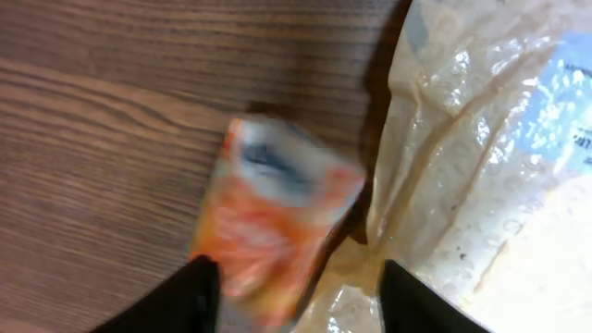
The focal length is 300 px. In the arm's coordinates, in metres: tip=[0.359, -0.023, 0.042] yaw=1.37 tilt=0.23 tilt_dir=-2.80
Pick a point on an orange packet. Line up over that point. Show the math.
Orange packet: at (284, 189)
Spot straight below the gripper: (300, 243)
Error right in the image ≈ -0.006 m
Error up in the image ≈ 0.022 m
Image right, in the arm's axes = (cos(yaw), sin(yaw)) = (cos(1.37), sin(1.37)) = (0.199, 0.980)
Image up, in the arm's axes = (-sin(yaw), cos(yaw)) = (-0.980, 0.199)
Move = error right * image right + error up * image up = -0.006 * (0.199, 0.980) + 0.022 * (-0.980, 0.199) = (-0.023, -0.002) m
Target = tip + move = (0.359, -0.023) + (-0.023, -0.002) = (0.336, -0.025) m
Distance to move = sqrt((-0.023)^2 + (-0.002)^2) = 0.023 m
Already lined up (within 0.02 m)? 0.023 >= 0.02, so no
